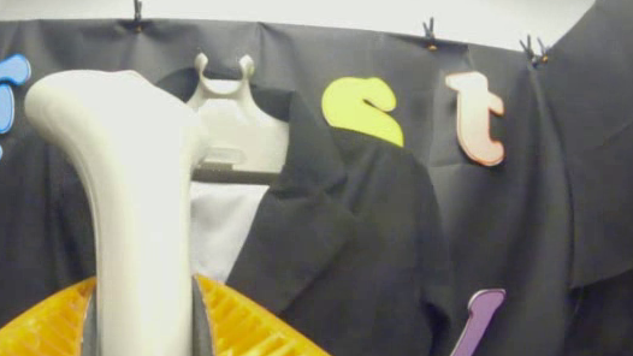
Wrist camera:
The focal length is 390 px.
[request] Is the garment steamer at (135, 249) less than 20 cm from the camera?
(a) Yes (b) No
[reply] a
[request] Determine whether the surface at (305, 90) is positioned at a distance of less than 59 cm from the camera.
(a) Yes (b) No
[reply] b
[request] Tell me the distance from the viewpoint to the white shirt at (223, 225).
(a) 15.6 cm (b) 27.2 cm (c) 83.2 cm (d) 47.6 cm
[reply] b
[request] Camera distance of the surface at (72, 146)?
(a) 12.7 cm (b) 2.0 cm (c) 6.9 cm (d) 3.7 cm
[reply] a
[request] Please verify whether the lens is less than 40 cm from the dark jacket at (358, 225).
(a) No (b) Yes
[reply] b
